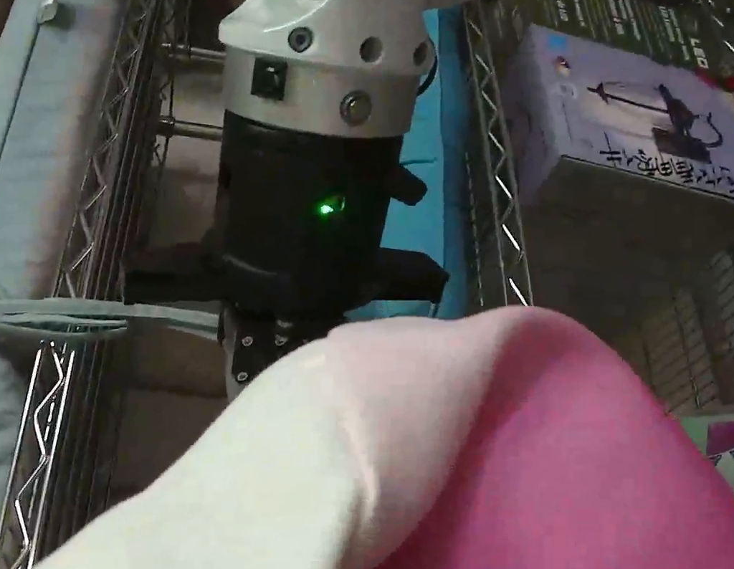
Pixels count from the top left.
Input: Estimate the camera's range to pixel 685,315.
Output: 1.463 m
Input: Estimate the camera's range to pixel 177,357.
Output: 1.111 m
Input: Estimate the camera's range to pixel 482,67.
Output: 0.789 m
